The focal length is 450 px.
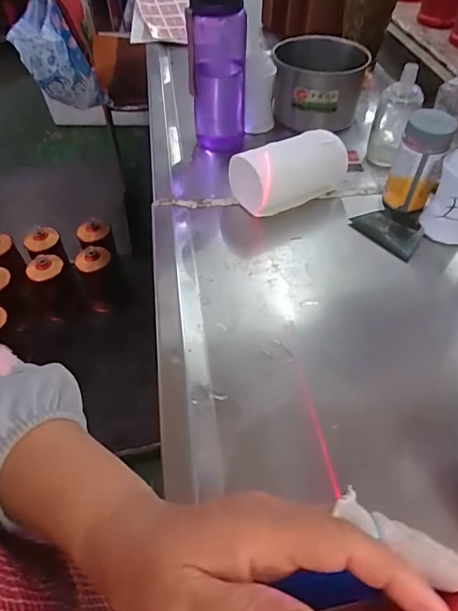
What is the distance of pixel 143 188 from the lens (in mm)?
1645

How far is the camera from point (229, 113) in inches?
24.60

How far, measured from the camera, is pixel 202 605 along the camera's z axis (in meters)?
0.173

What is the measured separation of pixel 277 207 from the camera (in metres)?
0.538

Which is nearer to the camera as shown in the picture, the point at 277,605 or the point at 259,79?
the point at 277,605

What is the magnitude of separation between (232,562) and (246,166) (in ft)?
1.393

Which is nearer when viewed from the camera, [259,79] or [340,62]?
[259,79]

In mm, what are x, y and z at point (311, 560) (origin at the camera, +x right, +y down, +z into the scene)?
(33, 101, 183)

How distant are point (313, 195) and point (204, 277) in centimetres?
19.0

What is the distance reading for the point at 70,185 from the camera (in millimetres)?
1669

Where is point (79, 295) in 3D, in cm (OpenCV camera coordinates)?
(-40.6, -2.9, 122.5)

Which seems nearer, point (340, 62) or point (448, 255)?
point (448, 255)

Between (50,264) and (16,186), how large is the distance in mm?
1004

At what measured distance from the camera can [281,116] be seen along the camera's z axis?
2.226 feet

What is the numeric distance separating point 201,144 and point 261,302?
0.308 m

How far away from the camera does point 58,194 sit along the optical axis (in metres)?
1.672

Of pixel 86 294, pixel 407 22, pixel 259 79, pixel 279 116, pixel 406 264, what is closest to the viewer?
pixel 406 264

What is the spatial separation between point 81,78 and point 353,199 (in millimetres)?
939

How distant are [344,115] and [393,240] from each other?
249mm

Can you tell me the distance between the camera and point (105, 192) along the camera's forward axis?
1.522m

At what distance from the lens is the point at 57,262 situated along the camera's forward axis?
1079 millimetres

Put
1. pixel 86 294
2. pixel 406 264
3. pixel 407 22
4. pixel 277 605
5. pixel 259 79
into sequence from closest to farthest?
pixel 277 605
pixel 406 264
pixel 259 79
pixel 407 22
pixel 86 294

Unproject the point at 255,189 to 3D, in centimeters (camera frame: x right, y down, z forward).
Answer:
(3.0, -13.5, 52.1)
